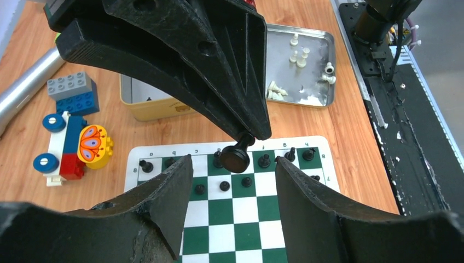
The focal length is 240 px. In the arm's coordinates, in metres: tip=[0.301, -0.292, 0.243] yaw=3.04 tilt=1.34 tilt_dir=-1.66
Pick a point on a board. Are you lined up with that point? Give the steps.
Board: pixel (232, 227)
Going straight down, the gripper lands at: (234, 161)
Error right in the image ≈ -0.014 m
Error up in the image ≈ -0.024 m
Image right, in the arm's axes = (cos(yaw), sin(yaw)) = (cos(3.04), sin(3.04)) = (-0.995, 0.101)
Image up, in the arm's axes = (-sin(yaw), cos(yaw)) = (-0.101, -0.995)
Move = error right × image right + error up × image up = -0.014 × (-0.995, 0.101) + (-0.024) × (-0.101, -0.995) = (0.016, 0.022) m
Target = tip + move = (0.301, -0.292) + (0.016, 0.022) = (0.317, -0.270) m
Distance to move = √(0.016² + 0.022²) = 0.027 m
Lined up (within 0.02 m)? 0.027 ≥ 0.02, so no
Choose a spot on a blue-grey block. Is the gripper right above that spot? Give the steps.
Blue-grey block: pixel (71, 85)
Going straight down, the gripper lands at: (234, 161)
Error right in the image ≈ -0.287 m
Error up in the image ≈ 0.194 m
Image right, in the arm's axes = (cos(yaw), sin(yaw)) = (cos(3.04), sin(3.04)) = (-0.995, 0.101)
Image up, in the arm's axes = (-sin(yaw), cos(yaw)) = (-0.101, -0.995)
Move = error right × image right + error up × image up = -0.287 × (-0.995, 0.101) + 0.194 × (-0.101, -0.995) = (0.266, -0.222) m
Target = tip + move = (0.301, -0.292) + (0.266, -0.222) = (0.567, -0.514) m
Distance to move = √(0.266² + (-0.222)²) = 0.346 m
Lined up (within 0.02 m)? 0.346 ≥ 0.02, so no
